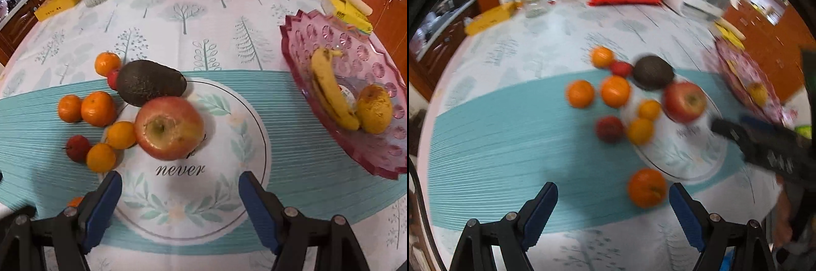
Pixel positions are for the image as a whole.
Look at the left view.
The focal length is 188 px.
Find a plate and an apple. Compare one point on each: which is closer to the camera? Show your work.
Plate: at (253, 120), depth ~ 21.5 cm
Apple: at (169, 127), depth ~ 16.6 cm
Comparison: 16.6 < 21.5
Closer: apple
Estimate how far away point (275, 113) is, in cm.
21.6
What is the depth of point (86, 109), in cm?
21.1
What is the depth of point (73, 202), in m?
0.163
